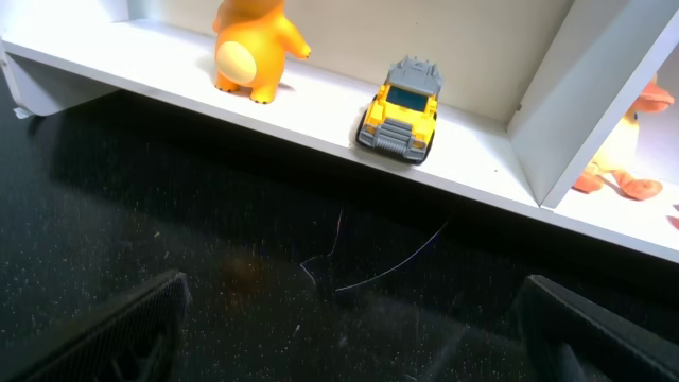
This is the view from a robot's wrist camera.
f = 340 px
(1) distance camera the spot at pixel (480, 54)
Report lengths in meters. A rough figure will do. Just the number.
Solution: 0.41
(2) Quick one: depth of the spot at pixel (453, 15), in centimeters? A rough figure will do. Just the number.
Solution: 39
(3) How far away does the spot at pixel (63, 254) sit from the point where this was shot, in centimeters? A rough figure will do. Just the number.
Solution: 27
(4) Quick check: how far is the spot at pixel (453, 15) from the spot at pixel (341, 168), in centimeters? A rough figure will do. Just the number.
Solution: 22
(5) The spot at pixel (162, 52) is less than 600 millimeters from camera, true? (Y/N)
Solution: Y
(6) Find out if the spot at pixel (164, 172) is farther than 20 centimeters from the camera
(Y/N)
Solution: Y
